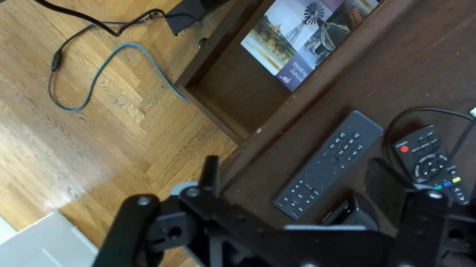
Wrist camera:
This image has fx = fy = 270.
depth of the slim remote near column 357, row 132
I need it in cm. -> 33.7
Would the slim remote near column 357, row 132 go between two walls 6.3 cm apart? -> yes
Can u tell how long the slim remote near column 357, row 132 is
I need it in cm. -> 16.8
